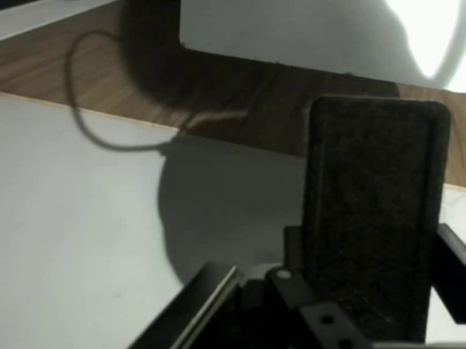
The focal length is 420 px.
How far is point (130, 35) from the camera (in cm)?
90.8
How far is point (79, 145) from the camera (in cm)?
52.2
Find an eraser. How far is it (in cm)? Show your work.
Location: (379, 196)
Opposite edges: (303, 212), (438, 224)
Size in the image = √((438 − 303)² + (224 − 212)²) = 136 px
True size ≈ 5.1 cm
Distance from the camera = focal length × true size ÷ size in the image = 420 × 5.1 ÷ 136 = 15.8 cm
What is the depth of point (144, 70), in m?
0.75
